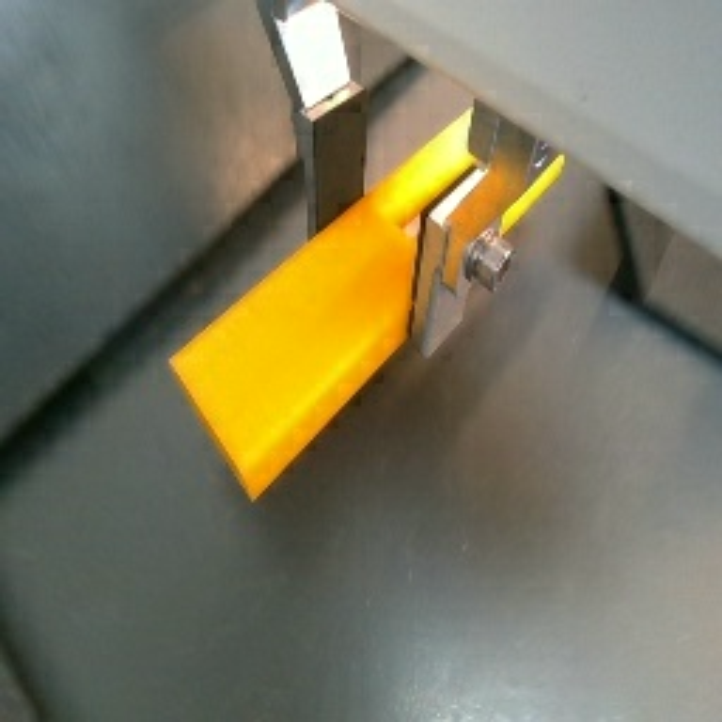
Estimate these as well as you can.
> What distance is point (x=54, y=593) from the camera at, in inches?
Approx. 5 in
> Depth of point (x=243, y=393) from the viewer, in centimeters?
Approx. 11 cm
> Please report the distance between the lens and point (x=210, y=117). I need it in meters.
Approx. 0.18 m
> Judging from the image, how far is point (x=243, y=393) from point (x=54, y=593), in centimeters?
Approx. 8 cm
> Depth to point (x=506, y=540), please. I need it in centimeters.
Approx. 14 cm
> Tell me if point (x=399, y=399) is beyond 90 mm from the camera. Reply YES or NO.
YES
